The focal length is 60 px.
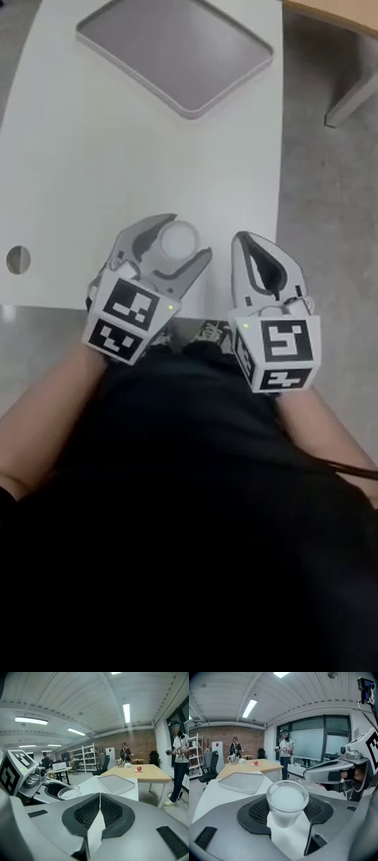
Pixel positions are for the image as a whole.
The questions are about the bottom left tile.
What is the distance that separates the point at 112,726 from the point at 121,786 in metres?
3.862

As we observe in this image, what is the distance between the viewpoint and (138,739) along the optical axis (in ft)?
9.246

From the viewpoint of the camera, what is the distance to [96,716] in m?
2.185

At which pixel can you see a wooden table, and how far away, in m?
[144,772], 0.757 m

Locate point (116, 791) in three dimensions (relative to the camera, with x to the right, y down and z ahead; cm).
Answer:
(15.8, 18.6, 39.5)

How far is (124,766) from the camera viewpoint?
4.197 feet

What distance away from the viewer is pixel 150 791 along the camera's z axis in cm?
116.4

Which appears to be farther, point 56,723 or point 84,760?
point 84,760

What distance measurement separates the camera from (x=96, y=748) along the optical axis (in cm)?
439.3

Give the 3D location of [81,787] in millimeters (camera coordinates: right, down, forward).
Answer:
(-134, 220, 620)

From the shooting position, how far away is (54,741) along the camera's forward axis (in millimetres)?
4637

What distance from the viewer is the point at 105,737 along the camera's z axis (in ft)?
12.676

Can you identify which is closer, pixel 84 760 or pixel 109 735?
pixel 109 735

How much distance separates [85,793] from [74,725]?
3.455 m

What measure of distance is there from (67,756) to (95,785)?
14.343ft

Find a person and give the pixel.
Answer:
(179, 764)

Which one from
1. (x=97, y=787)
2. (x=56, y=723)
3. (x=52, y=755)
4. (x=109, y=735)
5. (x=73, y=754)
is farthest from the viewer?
(x=52, y=755)

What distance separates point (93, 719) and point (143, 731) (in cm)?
296.4

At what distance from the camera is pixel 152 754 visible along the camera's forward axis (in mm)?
2360
